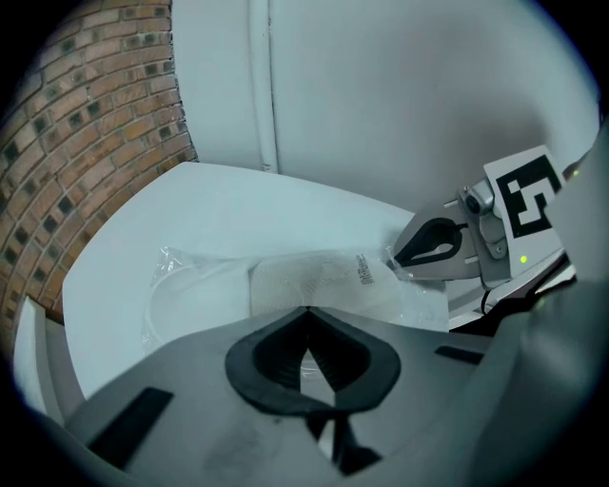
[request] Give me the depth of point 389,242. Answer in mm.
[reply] Looks like 209 mm.
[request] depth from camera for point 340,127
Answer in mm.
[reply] Around 262 mm.
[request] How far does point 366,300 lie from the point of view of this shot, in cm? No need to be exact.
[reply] Maybe 14 cm.
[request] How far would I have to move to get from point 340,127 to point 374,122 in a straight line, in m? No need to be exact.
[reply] Estimated: 0.07 m.
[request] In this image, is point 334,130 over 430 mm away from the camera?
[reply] no
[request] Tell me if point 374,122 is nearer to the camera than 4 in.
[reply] no
